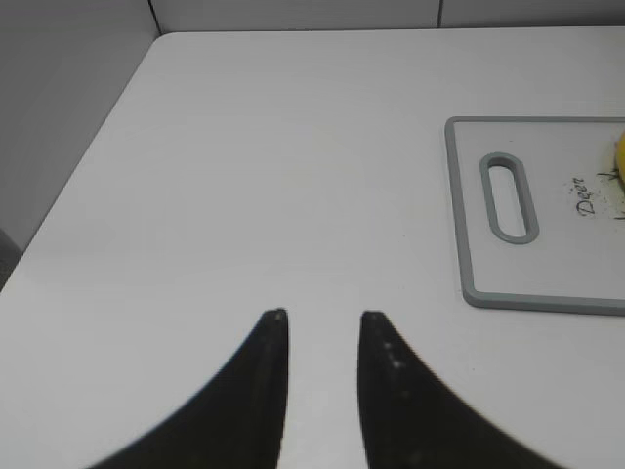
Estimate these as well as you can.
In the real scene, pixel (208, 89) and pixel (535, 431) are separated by 50.1 centimetres, point to point.
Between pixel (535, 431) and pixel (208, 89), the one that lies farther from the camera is pixel (208, 89).
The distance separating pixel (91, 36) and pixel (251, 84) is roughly 18.6 centimetres.
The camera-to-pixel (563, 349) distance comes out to 35.1 centimetres.
